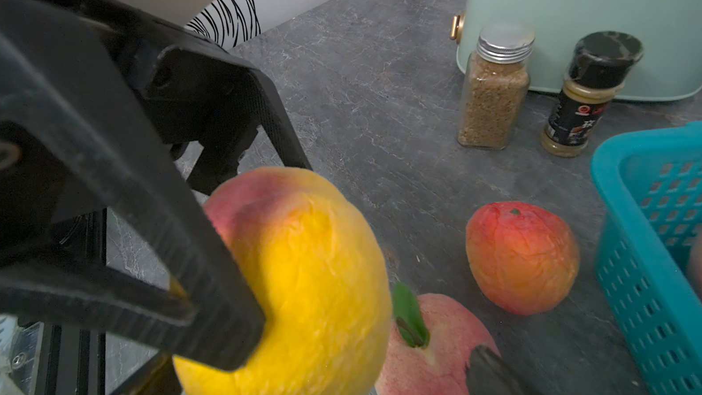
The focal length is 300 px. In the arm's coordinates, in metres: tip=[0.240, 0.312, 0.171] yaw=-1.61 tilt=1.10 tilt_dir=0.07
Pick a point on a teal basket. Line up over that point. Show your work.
Teal basket: pixel (674, 179)
Going straight down, the gripper lands at: (327, 330)
Error right in the picture ≈ 0.208 m
Error up in the picture ≈ 0.090 m
Picture right, in the arm's axes = (cos(yaw), sin(yaw)) = (cos(-1.61), sin(-1.61)) = (-0.039, -0.999)
Picture up, in the arm's axes = (-sin(yaw), cos(yaw)) = (0.999, -0.039)
Move = error right * picture right + error up * picture up = 0.208 * (-0.039, -0.999) + 0.090 * (0.999, -0.039) = (0.082, -0.211) m
Target = tip + move = (0.240, 0.312) + (0.082, -0.211) = (0.322, 0.101) m
Distance to move = sqrt(0.082^2 + (-0.211)^2) = 0.226 m
Already lined up (within 0.02 m)? 0.226 >= 0.02, so no
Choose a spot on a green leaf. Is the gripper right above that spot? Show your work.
Green leaf: pixel (406, 304)
Going straight down, the gripper lands at: (327, 330)
Error right in the picture ≈ 0.030 m
Error up in the picture ≈ 0.028 m
Picture right, in the arm's axes = (cos(yaw), sin(yaw)) = (cos(-1.61), sin(-1.61)) = (-0.039, -0.999)
Picture up, in the arm's axes = (-sin(yaw), cos(yaw)) = (0.999, -0.039)
Move = error right * picture right + error up * picture up = 0.030 * (-0.039, -0.999) + 0.028 * (0.999, -0.039) = (0.027, -0.031) m
Target = tip + move = (0.240, 0.312) + (0.027, -0.031) = (0.267, 0.281) m
Distance to move = sqrt(0.027^2 + (-0.031)^2) = 0.041 m
Lined up (within 0.02 m)? 0.041 >= 0.02, so no
